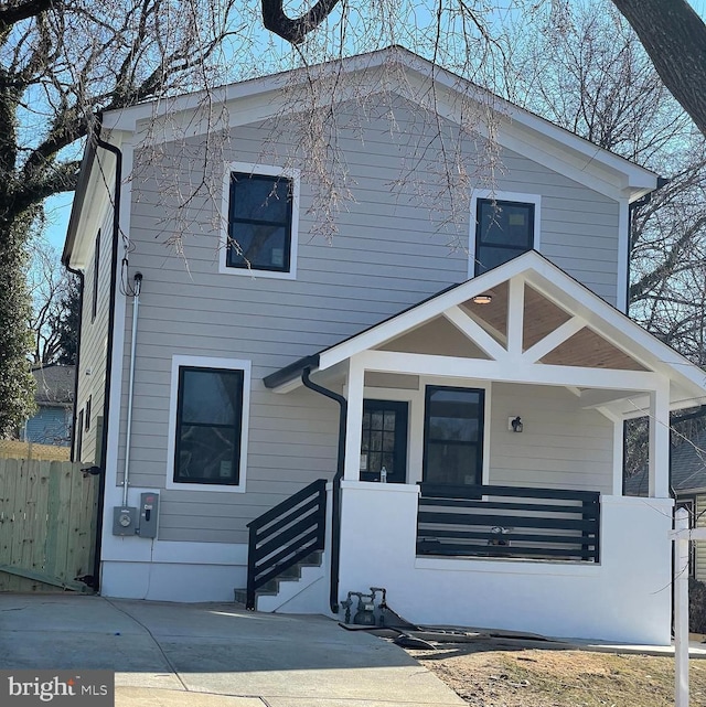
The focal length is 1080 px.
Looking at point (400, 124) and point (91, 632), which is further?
point (400, 124)

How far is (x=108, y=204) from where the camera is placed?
15.4 m

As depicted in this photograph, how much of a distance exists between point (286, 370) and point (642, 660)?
529cm

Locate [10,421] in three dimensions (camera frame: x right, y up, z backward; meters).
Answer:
(-8.49, -1.70, -26.75)

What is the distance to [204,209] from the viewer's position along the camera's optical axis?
13.7 meters

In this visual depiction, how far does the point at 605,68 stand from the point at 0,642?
21.0 meters

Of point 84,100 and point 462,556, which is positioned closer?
point 84,100

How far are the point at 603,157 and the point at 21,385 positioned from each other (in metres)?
17.1

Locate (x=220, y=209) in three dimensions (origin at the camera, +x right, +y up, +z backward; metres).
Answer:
(-1.69, 1.83, -13.70)

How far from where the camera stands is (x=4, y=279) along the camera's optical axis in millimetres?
23547

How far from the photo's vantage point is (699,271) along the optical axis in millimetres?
24094

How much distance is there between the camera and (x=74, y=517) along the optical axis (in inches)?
541

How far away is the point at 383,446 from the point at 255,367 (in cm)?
203

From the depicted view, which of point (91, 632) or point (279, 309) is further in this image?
point (279, 309)

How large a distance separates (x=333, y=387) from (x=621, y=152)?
47.8 ft

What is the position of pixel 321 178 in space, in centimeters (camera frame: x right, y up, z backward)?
(-25, 138, -850)

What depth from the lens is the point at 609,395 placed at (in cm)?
1401

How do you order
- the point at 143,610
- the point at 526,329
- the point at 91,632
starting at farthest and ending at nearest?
the point at 526,329 → the point at 143,610 → the point at 91,632

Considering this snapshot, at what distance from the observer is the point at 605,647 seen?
11.0 m

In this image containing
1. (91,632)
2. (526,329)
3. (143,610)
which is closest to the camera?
(91,632)

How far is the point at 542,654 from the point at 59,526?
6.91 metres

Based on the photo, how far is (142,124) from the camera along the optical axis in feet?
44.7

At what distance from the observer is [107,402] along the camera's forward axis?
13.3m
